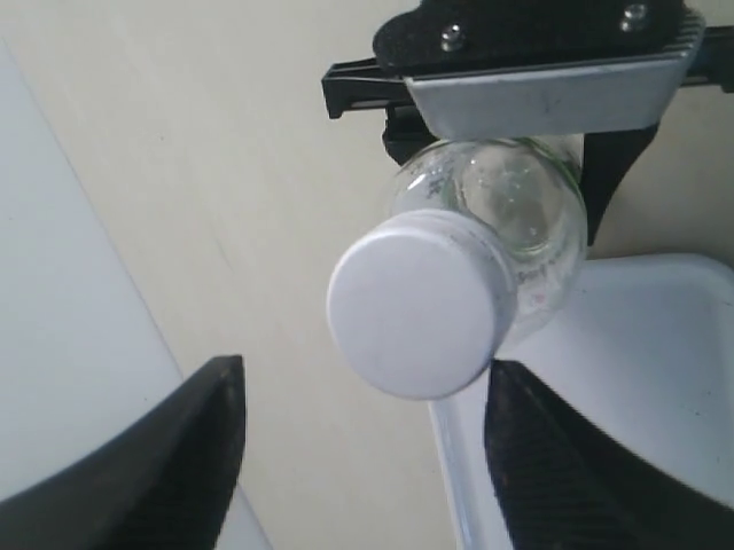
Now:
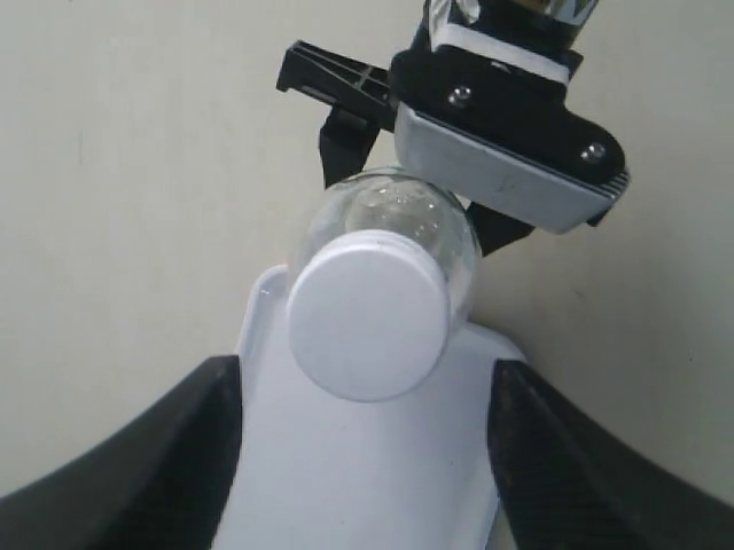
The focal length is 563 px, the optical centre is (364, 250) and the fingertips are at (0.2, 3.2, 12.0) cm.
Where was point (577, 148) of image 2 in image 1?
[611, 23]
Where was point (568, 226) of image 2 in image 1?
[655, 112]
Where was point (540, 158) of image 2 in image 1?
[570, 56]
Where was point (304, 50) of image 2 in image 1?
[337, 72]
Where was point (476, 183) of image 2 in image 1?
[518, 117]
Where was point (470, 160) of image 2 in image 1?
[494, 97]
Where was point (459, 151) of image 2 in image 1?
[477, 94]
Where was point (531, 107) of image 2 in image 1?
[537, 4]
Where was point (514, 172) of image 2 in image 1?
[547, 86]
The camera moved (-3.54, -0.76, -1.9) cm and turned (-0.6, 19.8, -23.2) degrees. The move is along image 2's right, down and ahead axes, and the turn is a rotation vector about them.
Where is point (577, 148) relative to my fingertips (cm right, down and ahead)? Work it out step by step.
Same point in image 1: (611, 23)
Lens distortion: small
Corrected for the turn = (611, 23) rotated by (0.6, -19.8, 23.2) degrees = (469, 108)
Shift in x = 469 - 577 = -108 px
Pixels from centre = 469 - 364 = 105 px
Depth = (focal length · move right - pixels from centre · move ahead) / shift = (563 · (-3.54) - 105 · (-1.9)) / (-108) = (-1993.02 - (-199.5)) / (-108) = -1793.52 / (-108) = 16.6 cm
Right of the camera = (x - centre x) · depth / focal length = (577 - 364) · 16.6 / 563 = 6.3 cm
Down from the camera = (y - centre y) · depth / focal length = (148 - 250) · 16.6 / 563 = -3.0 cm
From the fingertips = (right, down, depth) - fingertips = (6.3, -3.0, 16.6) - (0.2, 3.2, 12.0) = (6.1, -6.2, 4.6) cm
Between the fingers? no
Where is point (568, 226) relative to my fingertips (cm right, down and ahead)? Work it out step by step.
Same point in image 1: (655, 112)
Lens distortion: small
Corrected for the turn = (655, 112) rotated by (0.6, -19.8, 23.2) degrees = (470, 197)
Shift in x = 470 - 568 = -98 px
Pixels from centre = 470 - 364 = 106 px
Depth = (focal length · move right - pixels from centre · move ahead) / shift = (563 · (-3.54) - 106 · (-1.9)) / (-98) = (-1993.02 - (-201.4)) / (-98) = -1791.62 / (-98) = 18.3 cm
Right of the camera = (x - centre x) · depth / focal length = (568 - 364) · 18.3 / 563 = 6.6 cm
Down from the camera = (y - centre y) · depth / focal length = (226 - 250) · 18.3 / 563 = -0.8 cm
From the fingertips = (right, down, depth) - fingertips = (6.6, -0.8, 18.3) - (0.2, 3.2, 12.0) = (6.4, -4.0, 6.3) cm
Between the fingers? no
